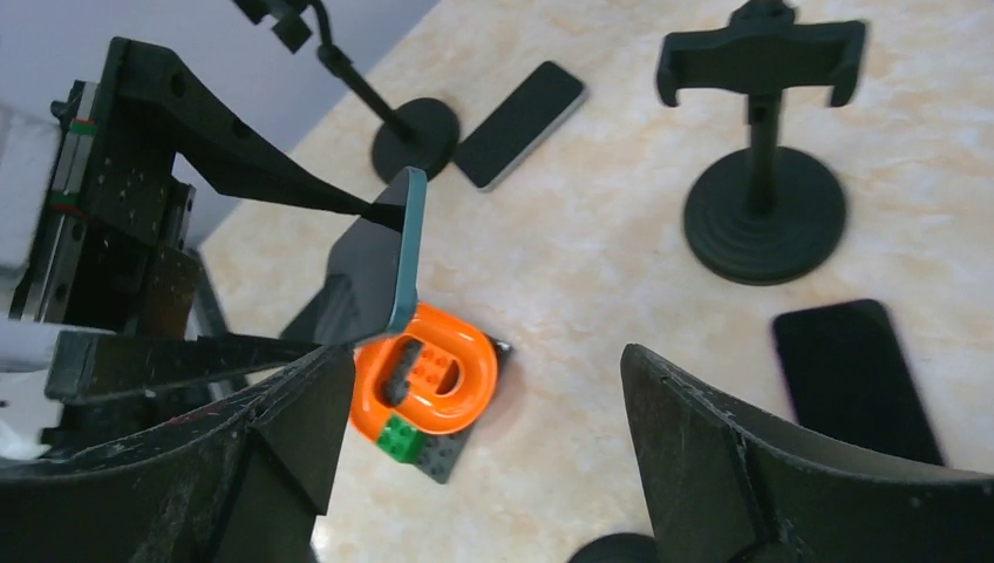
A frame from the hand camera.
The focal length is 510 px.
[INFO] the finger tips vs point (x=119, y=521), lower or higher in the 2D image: Higher
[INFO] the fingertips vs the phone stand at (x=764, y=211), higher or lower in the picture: Lower
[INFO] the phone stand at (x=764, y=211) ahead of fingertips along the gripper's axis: 19.6 centimeters
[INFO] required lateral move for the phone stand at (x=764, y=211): Right
